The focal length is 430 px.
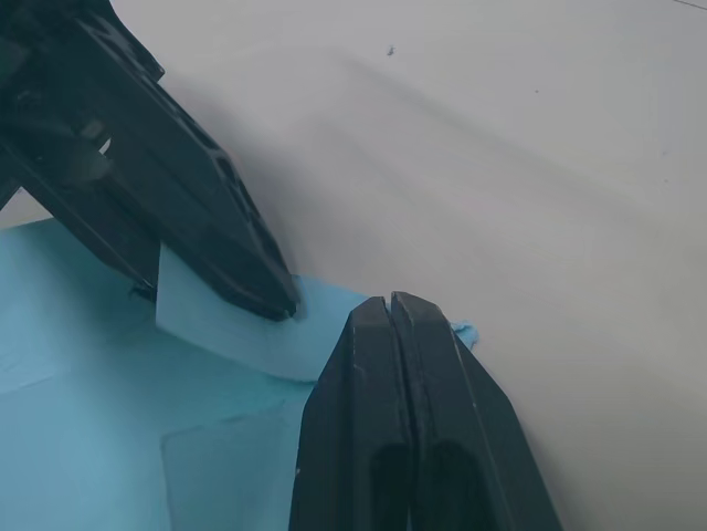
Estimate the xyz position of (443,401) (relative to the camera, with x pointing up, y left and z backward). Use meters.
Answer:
(-0.020, -0.013, -0.062)

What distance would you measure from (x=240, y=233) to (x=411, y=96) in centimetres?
10.8

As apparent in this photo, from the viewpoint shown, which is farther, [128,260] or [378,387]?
[128,260]

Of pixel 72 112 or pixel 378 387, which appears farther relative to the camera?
pixel 72 112

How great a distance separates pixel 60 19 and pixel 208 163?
42 millimetres

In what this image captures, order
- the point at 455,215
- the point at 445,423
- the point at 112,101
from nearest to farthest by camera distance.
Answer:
the point at 445,423
the point at 112,101
the point at 455,215

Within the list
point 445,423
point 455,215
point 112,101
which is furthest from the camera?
point 455,215

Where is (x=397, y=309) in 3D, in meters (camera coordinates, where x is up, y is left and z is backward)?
(-0.009, -0.008, -0.085)

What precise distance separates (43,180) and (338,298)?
7.1 centimetres

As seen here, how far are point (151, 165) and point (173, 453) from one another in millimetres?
60

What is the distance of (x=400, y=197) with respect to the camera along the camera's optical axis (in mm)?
135

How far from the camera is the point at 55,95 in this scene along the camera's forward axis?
88mm

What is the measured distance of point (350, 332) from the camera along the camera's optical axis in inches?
3.03

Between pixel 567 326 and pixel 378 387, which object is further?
pixel 567 326

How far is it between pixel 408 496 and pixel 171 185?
0.239 ft

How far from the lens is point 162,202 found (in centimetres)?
8.9

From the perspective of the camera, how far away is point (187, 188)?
0.09 metres

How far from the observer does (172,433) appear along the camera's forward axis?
9.1 centimetres

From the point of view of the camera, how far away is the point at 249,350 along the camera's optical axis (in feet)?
0.32

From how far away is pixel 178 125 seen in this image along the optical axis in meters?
0.09

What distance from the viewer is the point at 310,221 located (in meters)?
0.13

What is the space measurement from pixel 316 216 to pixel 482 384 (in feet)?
0.27

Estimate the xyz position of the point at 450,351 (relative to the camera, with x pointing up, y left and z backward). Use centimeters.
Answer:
(-1.4, -1.6, -7.0)
